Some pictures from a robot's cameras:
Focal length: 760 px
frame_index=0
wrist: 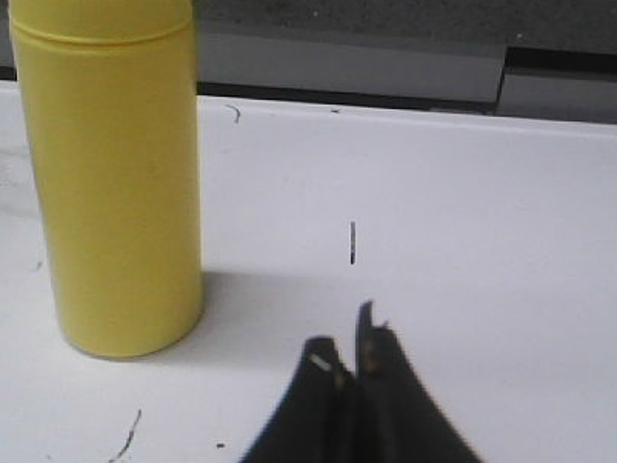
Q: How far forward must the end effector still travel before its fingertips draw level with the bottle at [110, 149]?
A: 15.6cm.
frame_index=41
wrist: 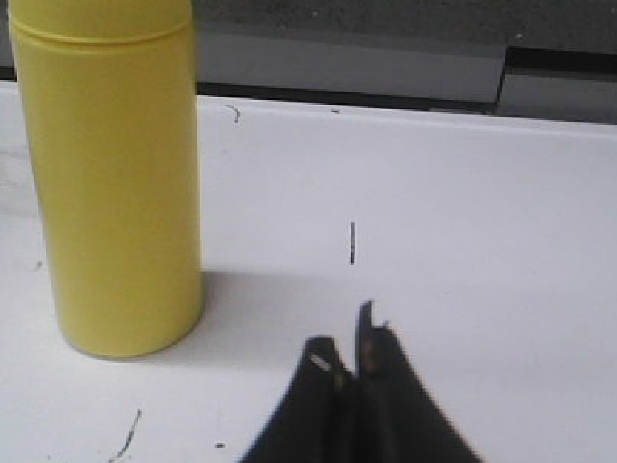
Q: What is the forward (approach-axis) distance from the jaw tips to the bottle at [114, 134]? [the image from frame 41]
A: 15.6cm.
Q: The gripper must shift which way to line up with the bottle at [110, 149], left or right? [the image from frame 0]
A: Left.
